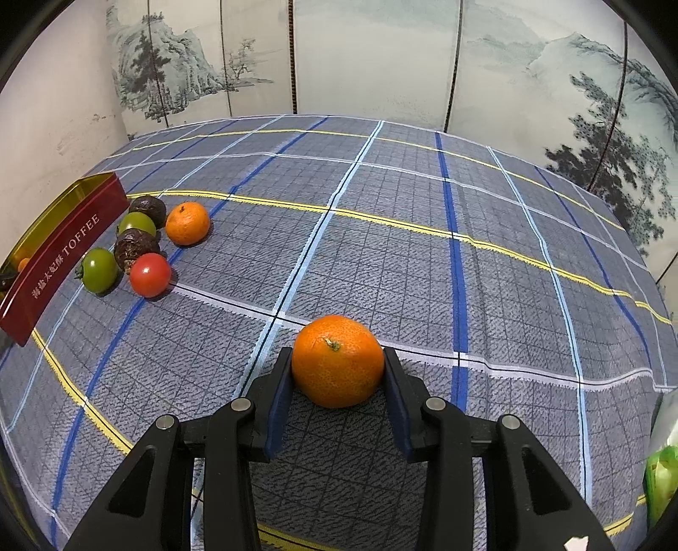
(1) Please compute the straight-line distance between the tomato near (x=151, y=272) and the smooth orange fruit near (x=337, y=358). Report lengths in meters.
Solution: 0.132 m
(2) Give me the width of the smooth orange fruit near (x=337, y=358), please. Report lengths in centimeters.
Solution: 3.8 cm
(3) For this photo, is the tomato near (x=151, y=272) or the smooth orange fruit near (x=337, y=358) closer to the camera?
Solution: the smooth orange fruit
